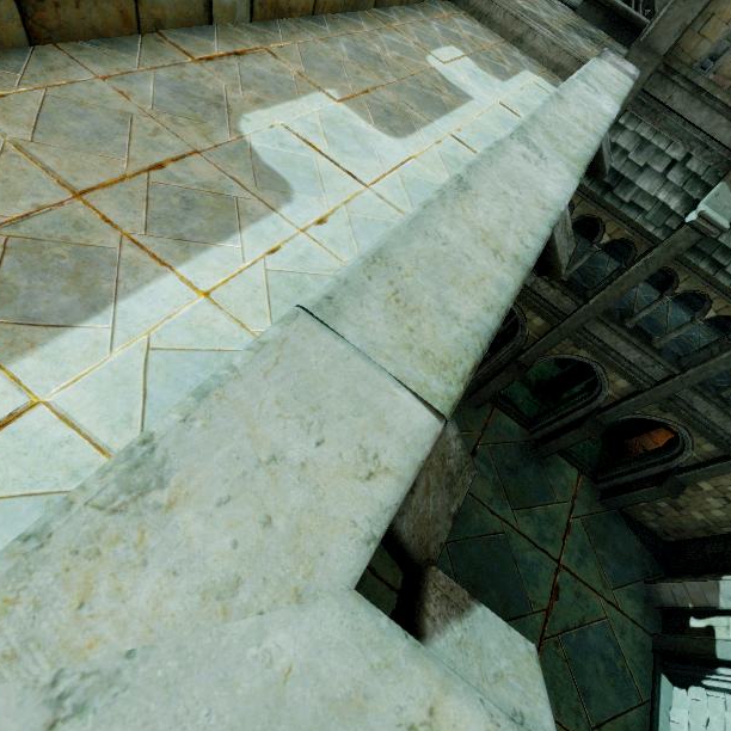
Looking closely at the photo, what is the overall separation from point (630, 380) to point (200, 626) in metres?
13.4

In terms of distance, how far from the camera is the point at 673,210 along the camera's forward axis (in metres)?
8.73

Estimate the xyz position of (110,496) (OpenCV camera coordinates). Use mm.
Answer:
(-722, 369, 1089)

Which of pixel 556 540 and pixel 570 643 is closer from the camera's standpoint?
pixel 570 643

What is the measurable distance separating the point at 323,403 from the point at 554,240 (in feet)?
10.9

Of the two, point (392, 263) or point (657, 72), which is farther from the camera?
point (657, 72)

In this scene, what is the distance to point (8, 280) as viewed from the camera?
6.26ft

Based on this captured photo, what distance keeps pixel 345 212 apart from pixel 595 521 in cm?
1610

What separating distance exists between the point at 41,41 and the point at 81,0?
17.3 inches

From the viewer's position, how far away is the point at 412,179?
3615 mm

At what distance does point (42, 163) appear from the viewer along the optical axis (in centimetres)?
230

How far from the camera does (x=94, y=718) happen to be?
34.4 inches

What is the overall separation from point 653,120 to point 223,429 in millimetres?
11539

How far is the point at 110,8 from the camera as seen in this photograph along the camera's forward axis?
10.0 feet

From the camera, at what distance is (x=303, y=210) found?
114 inches

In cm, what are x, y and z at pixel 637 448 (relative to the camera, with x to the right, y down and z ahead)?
(1242, 378, 1747)

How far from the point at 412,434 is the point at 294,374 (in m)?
0.52

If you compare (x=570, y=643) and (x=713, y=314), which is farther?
(x=570, y=643)

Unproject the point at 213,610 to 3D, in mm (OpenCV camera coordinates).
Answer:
(-410, 661, 1039)

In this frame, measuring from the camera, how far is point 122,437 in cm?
170

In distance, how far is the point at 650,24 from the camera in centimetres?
781

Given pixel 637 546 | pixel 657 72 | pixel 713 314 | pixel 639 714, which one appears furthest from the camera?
pixel 637 546

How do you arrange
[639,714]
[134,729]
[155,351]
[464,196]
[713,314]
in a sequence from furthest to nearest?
[639,714]
[713,314]
[464,196]
[155,351]
[134,729]
